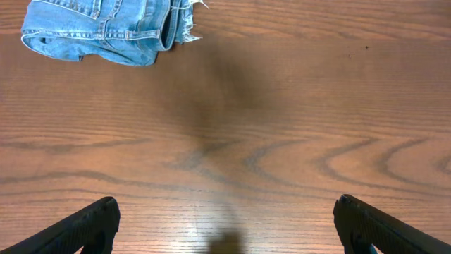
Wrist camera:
1. Which direction along the image's vertical axis must the gripper shift to point at the denim?
(1) down
(2) up
(2)
2. The denim, relative to the gripper: left side or right side?
(1) left
(2) right
(1)
3. Give the along-axis distance from the fingertip plane to the denim.
(1) 7.8 centimetres
(2) 12.0 centimetres
(3) 18.5 centimetres
(4) 28.4 centimetres
(4)
